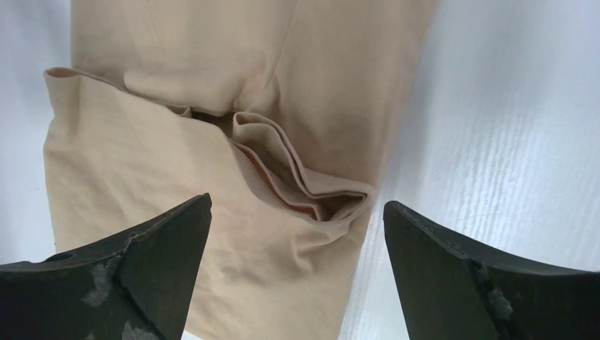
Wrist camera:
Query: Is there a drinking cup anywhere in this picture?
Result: No, there isn't.
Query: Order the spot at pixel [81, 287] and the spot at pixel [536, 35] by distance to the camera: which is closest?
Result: The spot at pixel [81, 287]
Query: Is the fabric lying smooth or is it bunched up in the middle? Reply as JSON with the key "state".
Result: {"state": "bunched up"}
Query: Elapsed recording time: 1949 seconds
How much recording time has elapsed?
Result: The elapsed recording time is 1949 seconds.
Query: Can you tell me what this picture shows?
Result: A piece of tan fabric with bunched folds lies on a pale surface, with two dark gripper fingers reaching in from the lower corners.
